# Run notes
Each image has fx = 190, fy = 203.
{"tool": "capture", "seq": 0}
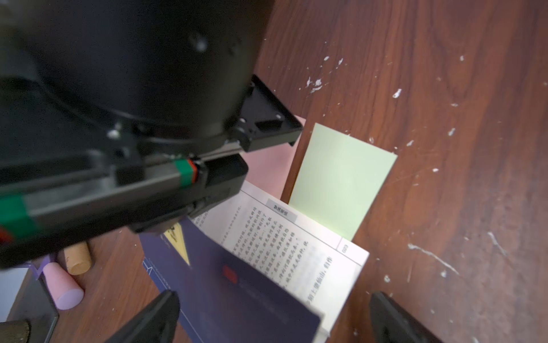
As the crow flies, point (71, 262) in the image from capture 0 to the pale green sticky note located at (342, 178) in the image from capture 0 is 34.4 centimetres.
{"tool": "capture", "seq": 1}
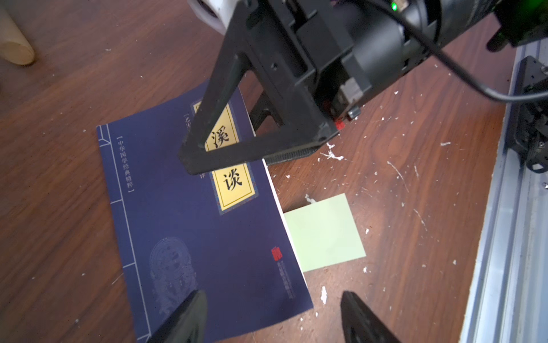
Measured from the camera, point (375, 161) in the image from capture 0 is 13.6 centimetres away.
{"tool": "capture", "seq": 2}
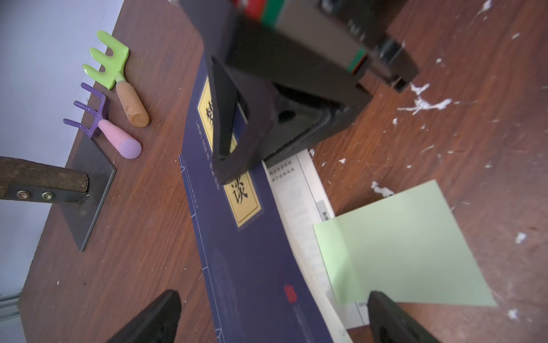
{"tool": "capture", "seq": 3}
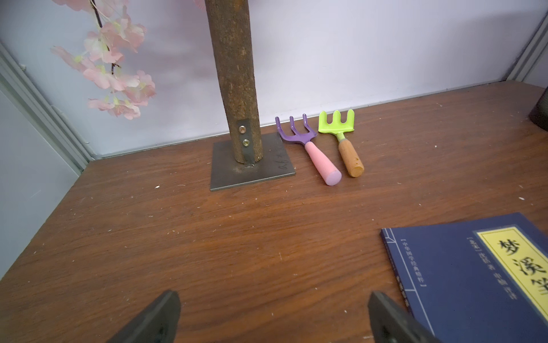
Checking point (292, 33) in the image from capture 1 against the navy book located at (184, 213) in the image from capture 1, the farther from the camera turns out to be the navy book located at (184, 213) in the image from capture 1.
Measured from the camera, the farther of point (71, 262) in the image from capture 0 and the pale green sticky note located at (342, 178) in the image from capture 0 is point (71, 262) in the image from capture 0.
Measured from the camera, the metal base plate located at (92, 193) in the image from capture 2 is 32.2 centimetres away.
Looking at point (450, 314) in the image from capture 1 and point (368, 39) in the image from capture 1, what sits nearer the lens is point (368, 39) in the image from capture 1.
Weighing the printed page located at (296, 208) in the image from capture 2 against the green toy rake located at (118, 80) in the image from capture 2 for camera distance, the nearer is the printed page.
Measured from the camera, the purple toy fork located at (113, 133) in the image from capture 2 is 26.5 centimetres away.
